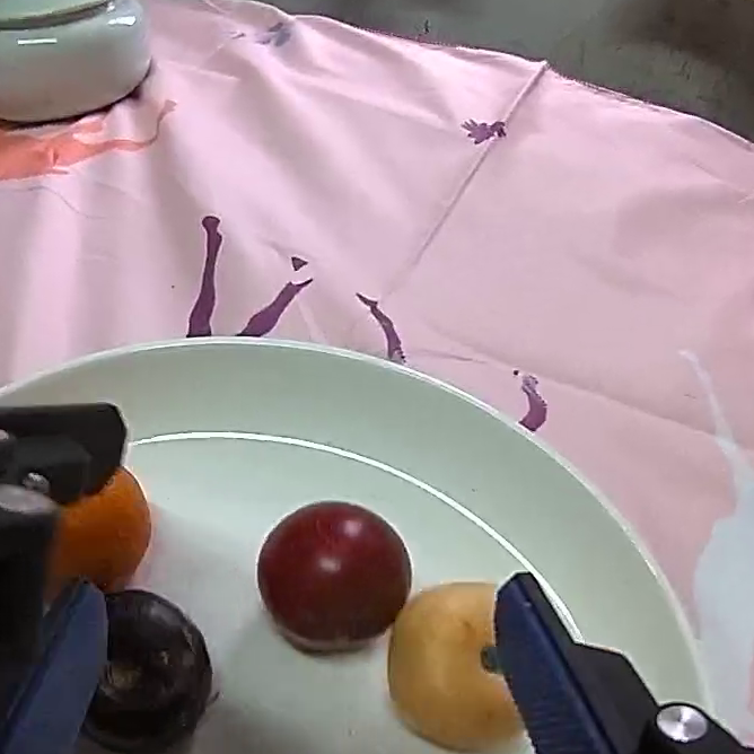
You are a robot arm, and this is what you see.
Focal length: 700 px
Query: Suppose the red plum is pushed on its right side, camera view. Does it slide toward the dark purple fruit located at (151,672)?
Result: yes
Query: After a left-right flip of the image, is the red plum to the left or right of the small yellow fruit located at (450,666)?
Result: right
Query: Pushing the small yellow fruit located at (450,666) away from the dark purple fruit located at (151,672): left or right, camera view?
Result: right
